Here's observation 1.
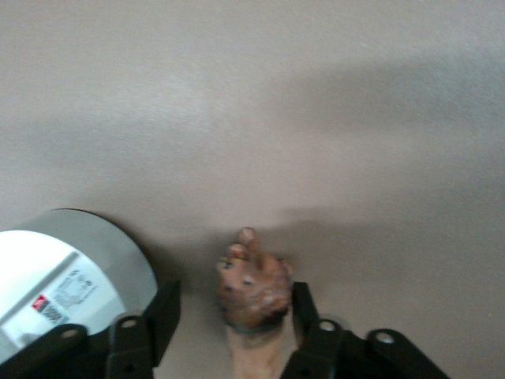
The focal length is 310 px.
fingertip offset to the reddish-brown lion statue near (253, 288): 0.010 m right, 0.026 m up, 0.037 m back
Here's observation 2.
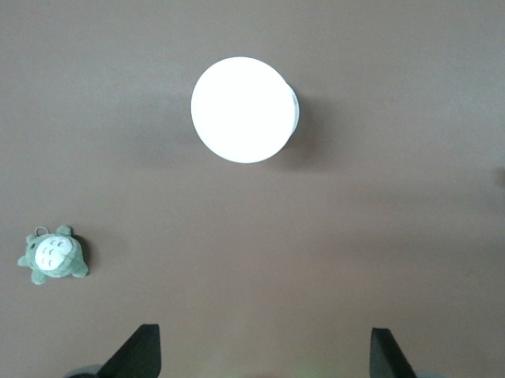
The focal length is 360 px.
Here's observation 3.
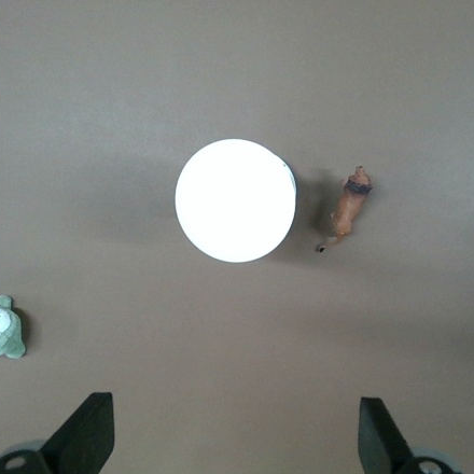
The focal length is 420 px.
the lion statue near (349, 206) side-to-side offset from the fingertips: 0.125 m right
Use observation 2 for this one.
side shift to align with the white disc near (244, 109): 0.038 m left
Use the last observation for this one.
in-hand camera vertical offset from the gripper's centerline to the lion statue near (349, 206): 0.103 m up
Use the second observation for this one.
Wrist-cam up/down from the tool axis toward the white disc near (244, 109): up
